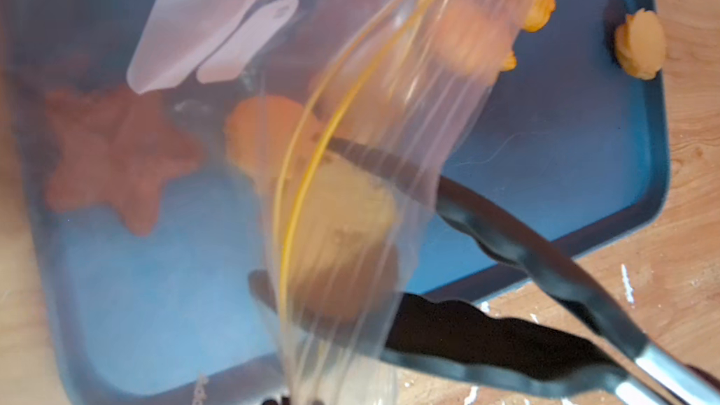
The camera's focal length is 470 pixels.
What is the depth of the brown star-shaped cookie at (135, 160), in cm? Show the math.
Actual span ≈ 4.9 cm
Endpoints: (60, 160), (203, 161)
Span in pixels = sqrt((203 - 60)^2 + (161 - 160)^2) = 143 px
Distance = focal length * actual span / span in pixels = 470 * 4.9 / 143 = 16.1 cm
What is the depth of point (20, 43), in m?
0.154
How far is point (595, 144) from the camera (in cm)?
29.8
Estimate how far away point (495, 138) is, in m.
0.255
